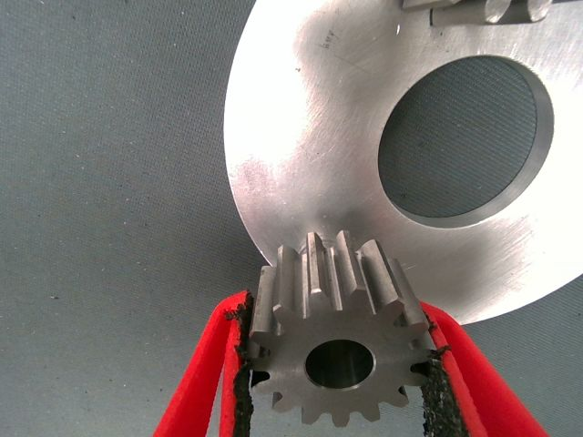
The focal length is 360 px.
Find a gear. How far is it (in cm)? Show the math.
Pixel: (339, 334)
Opposite edges: (251, 328), (427, 328)
Size in pixels = 427 - 251 = 176 px
Physical size ≈ 3.6 cm
Distance from the camera = focal length * physical size / size in pixels = 360 * 3.6 / 176 = 7.4 cm
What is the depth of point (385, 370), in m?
0.08
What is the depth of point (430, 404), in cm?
7.7
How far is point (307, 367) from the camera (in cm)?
7.9
